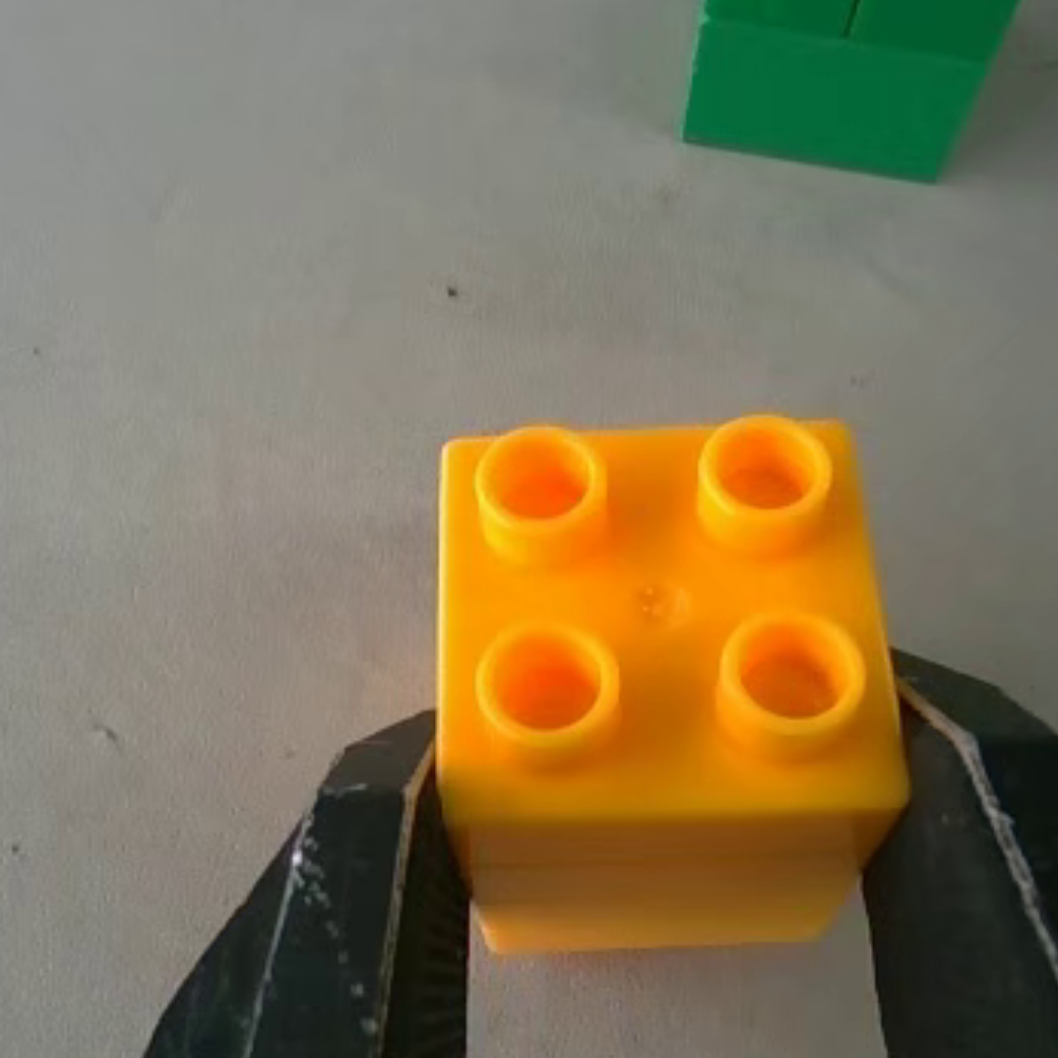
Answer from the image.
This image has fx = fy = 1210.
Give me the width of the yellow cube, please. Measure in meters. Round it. 0.03
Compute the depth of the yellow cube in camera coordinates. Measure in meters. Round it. 0.08
